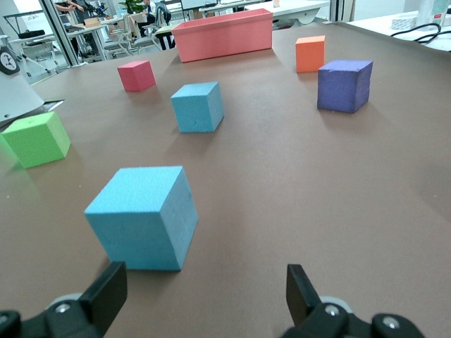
**Can the hand, opened 4.1 cm, get around the blue block @ (141, 216)? Answer in JSON.**
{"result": false}

**depth from camera for the pink cube @ (137, 74)
Give it in cm. Answer in JSON.**
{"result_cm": 67.8}

